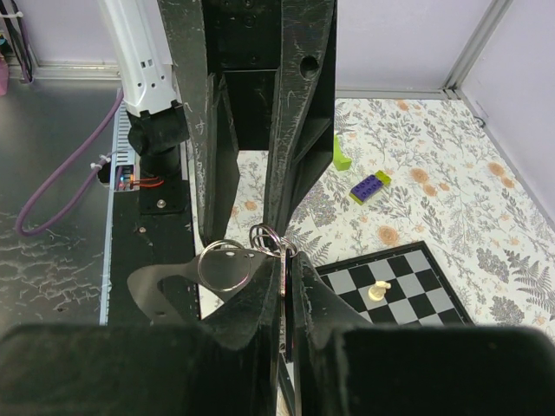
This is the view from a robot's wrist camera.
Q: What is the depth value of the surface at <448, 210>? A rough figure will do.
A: It's 72 centimeters away.
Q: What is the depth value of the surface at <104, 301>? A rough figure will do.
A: It's 52 centimeters away.
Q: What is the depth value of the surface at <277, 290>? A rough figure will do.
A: It's 10 centimeters away.
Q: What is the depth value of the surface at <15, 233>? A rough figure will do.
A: It's 56 centimeters away.
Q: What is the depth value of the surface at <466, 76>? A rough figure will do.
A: It's 98 centimeters away.
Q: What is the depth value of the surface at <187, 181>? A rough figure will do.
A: It's 66 centimeters away.
